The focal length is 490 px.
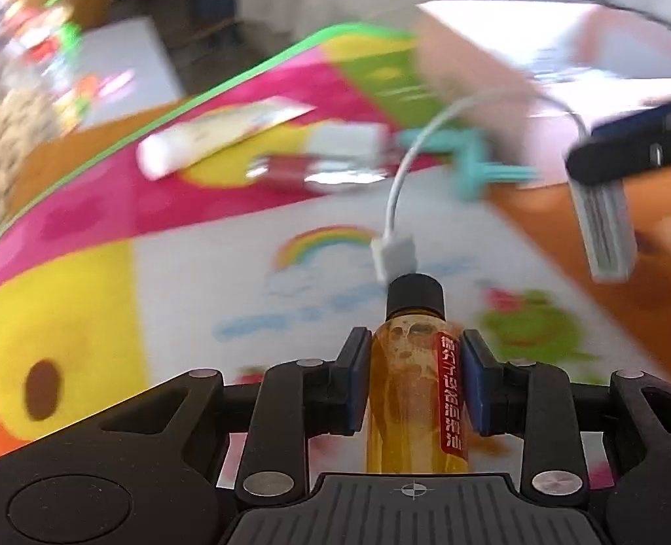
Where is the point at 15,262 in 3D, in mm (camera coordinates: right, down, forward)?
(-196, -1, 251)

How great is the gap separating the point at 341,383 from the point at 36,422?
0.154 metres

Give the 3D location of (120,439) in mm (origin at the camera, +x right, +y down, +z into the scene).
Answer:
(-36, 28, 72)

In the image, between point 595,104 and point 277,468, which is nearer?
point 277,468

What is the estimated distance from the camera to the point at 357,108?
14.48 inches

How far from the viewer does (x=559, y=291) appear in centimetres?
21.5

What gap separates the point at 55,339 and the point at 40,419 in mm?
44

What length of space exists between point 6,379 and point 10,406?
1.7cm

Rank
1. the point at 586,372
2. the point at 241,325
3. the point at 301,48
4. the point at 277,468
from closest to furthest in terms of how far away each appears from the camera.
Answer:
the point at 277,468 < the point at 586,372 < the point at 241,325 < the point at 301,48

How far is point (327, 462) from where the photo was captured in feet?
0.539

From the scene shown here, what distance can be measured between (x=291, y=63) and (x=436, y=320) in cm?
36.2

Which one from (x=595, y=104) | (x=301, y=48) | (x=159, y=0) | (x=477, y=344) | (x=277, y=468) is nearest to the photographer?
(x=277, y=468)

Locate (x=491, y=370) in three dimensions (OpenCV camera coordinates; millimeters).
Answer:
(34, 22, 104)

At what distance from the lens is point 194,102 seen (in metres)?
0.388

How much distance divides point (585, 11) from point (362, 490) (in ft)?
1.630

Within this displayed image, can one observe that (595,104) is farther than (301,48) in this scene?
No

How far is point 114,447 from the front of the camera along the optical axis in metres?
0.070

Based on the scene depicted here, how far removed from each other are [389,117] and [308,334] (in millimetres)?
212

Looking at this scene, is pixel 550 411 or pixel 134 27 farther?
pixel 134 27

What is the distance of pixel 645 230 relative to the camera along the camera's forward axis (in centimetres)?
24.0

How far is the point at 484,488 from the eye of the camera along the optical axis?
0.200ft

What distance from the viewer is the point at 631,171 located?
0.123 metres

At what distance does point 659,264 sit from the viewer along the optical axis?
8.61 inches
